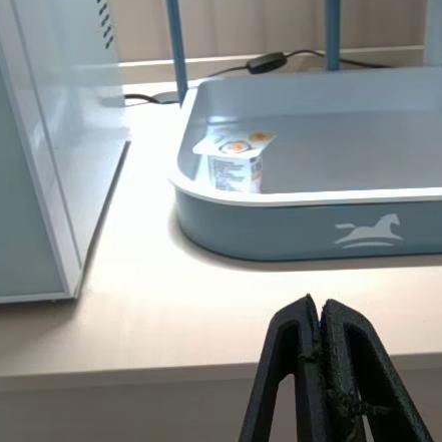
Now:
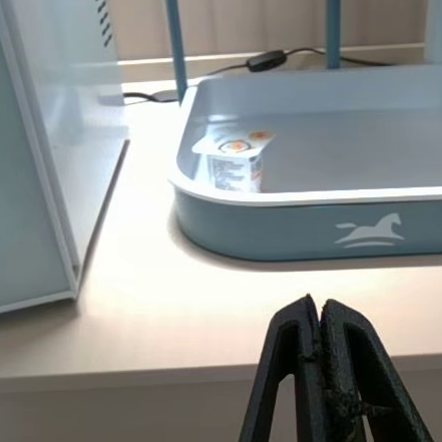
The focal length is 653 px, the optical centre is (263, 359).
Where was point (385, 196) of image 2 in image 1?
[384, 197]
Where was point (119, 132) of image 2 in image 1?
[120, 133]
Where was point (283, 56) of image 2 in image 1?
[283, 58]
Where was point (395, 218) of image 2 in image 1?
[394, 219]
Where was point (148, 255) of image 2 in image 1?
[149, 254]
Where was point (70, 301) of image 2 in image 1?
[71, 300]
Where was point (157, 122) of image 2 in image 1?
[158, 123]
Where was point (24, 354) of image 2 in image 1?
[24, 352]
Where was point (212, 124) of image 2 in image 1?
[213, 125]
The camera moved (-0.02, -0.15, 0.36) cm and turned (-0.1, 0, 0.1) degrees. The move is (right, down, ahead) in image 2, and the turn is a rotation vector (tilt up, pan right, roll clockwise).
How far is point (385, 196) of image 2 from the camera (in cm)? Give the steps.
In image 1: (384, 197)
Lens distortion: small
Corrected for the turn = (384, 197) rotated by (0.1, 0, -0.1) degrees = (384, 196)
Disparity in x = 384 - 385 = -1 px, too small to triangulate
Depth ~ 52.1 cm
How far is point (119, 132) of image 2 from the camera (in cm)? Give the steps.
In image 1: (120, 133)
Lens distortion: small
Corrected for the turn = (120, 133) rotated by (0.1, 0, -0.1) degrees = (120, 132)
Disparity in x = 120 - 119 = 1 px, too small to triangulate
Depth ~ 72.1 cm
